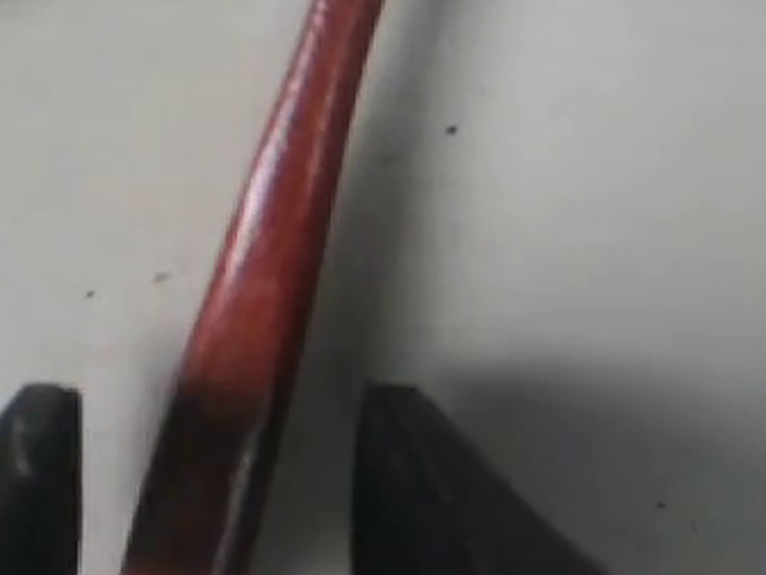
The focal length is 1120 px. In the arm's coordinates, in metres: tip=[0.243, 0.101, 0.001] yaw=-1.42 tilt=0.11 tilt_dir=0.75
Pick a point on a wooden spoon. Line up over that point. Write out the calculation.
Wooden spoon: pixel (302, 169)
Where the gripper would land: (224, 453)
Error right in the picture ≈ 0.007 m
Error up in the picture ≈ 0.031 m
Picture right, in the arm's axes = (cos(yaw), sin(yaw)) = (cos(-1.42), sin(-1.42)) = (0.150, -0.989)
Picture up, in the arm's axes = (-sin(yaw), cos(yaw)) = (0.989, 0.150)
Move = error right × picture right + error up × picture up = 0.007 × (0.150, -0.989) + 0.031 × (0.989, 0.150) = (0.032, -0.002) m
New position = tip + move = (0.243, 0.101) + (0.032, -0.002) = (0.275, 0.099) m
Distance to move = √(0.032² + (-0.002)²) = 0.032 m
Lined up before moving (within 0.02 m)? 0.032 ≥ 0.02, so no
